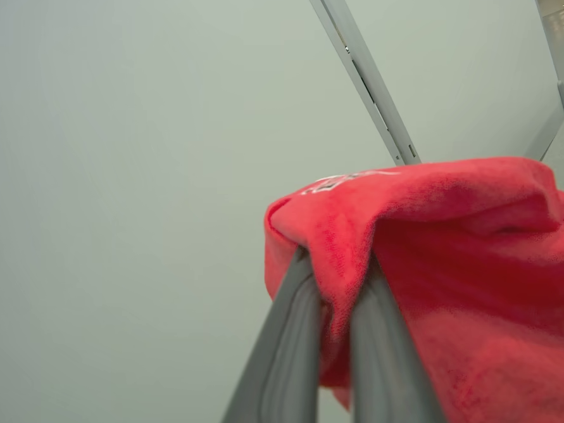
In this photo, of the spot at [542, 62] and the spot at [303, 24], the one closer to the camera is the spot at [303, 24].
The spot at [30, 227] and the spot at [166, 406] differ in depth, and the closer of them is the spot at [30, 227].
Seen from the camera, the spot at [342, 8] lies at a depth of 59 centimetres.
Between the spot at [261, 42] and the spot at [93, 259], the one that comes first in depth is the spot at [93, 259].
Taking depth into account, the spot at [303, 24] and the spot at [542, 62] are 111 centimetres apart.
